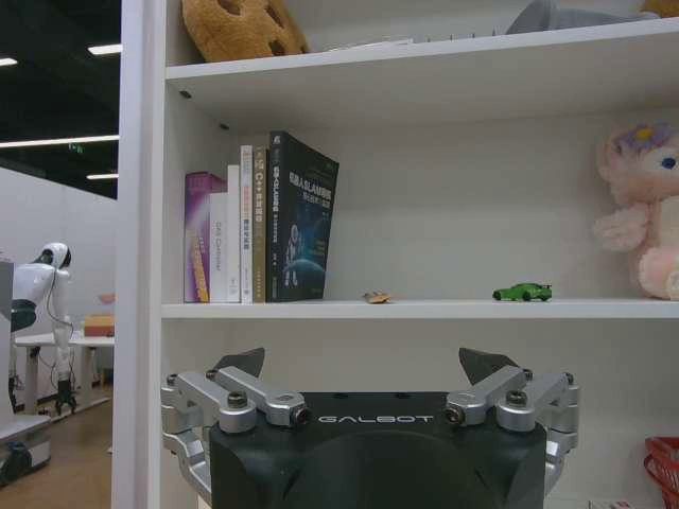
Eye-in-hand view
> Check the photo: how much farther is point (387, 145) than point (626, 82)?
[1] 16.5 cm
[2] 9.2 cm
1
